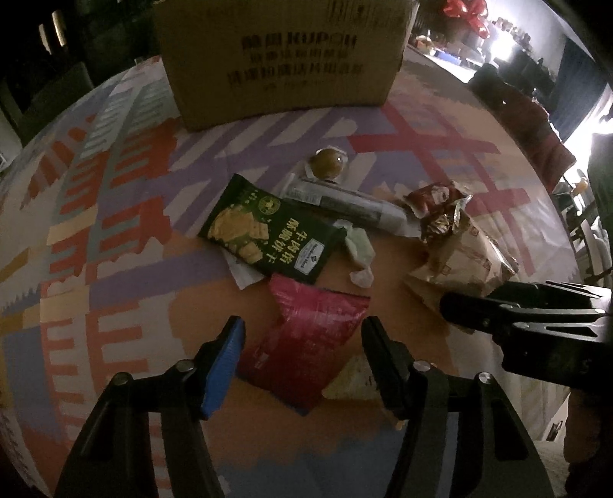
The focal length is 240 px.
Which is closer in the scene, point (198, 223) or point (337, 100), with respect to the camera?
point (198, 223)

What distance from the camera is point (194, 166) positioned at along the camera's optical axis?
0.599ft

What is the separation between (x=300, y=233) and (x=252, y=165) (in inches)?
3.50

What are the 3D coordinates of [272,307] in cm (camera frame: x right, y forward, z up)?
(-2.0, 14.6, -3.0)

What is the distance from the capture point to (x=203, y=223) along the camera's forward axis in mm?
163

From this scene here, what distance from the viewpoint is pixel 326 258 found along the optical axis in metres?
0.140

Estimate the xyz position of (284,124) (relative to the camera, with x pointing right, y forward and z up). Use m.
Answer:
(-0.019, 0.206, 0.135)

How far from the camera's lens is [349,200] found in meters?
0.158

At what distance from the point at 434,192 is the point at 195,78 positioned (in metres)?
0.221

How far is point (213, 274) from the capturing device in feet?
0.495

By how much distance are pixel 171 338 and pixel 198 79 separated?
20.8 centimetres

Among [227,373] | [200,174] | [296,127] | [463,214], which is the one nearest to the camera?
[227,373]

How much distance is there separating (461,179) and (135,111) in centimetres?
43.0

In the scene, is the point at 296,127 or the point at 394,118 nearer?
the point at 296,127

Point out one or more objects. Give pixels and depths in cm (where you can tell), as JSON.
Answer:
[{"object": "cardboard box", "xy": [283, 57]}, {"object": "patterned tablecloth", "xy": [114, 238], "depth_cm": 15.5}, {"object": "red packet", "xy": [306, 337], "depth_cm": 11.2}, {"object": "green packet", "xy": [267, 238], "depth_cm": 13.9}]

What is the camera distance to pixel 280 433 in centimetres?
11.8

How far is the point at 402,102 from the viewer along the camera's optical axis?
0.796ft

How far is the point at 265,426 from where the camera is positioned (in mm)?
119
